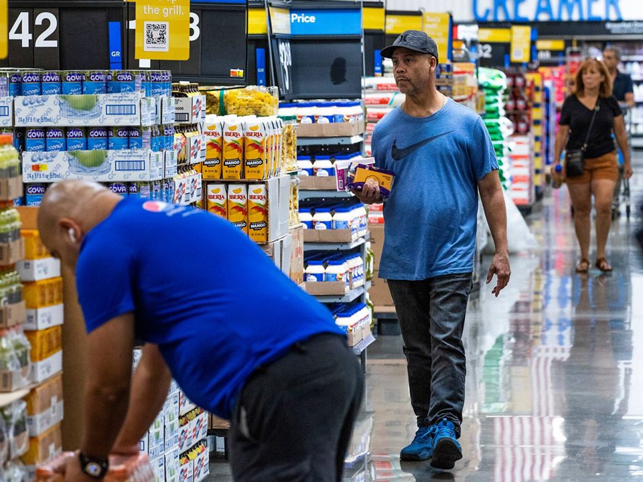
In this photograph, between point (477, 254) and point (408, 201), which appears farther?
point (477, 254)

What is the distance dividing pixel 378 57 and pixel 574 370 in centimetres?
754

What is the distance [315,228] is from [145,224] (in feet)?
29.7

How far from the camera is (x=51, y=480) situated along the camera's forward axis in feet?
20.2

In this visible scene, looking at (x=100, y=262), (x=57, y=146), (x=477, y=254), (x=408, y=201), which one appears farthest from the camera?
(x=477, y=254)

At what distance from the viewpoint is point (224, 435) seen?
11.6 m

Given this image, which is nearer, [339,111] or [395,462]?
[395,462]

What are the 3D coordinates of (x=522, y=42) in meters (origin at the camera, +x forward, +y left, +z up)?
(40.01, -3.40, 3.35)

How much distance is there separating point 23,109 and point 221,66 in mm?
3650

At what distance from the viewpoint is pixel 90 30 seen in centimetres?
1150

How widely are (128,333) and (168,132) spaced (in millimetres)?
4183

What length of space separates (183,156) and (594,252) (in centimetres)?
1669

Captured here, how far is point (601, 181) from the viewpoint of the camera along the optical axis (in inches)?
894

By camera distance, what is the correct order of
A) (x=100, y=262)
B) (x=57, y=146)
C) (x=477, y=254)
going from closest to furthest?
(x=100, y=262)
(x=57, y=146)
(x=477, y=254)

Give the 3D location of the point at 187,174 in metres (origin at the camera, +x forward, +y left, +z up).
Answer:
(10.40, 0.59, 0.29)

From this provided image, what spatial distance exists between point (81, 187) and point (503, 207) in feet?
18.1

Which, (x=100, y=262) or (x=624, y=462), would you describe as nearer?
(x=100, y=262)

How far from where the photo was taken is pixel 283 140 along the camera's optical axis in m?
13.2

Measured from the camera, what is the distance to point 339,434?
611 centimetres

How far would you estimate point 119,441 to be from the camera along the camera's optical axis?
6.10m

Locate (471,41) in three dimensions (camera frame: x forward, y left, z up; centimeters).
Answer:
(2690, -170, 226)

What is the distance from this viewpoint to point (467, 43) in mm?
26851

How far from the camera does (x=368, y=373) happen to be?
50.9 feet
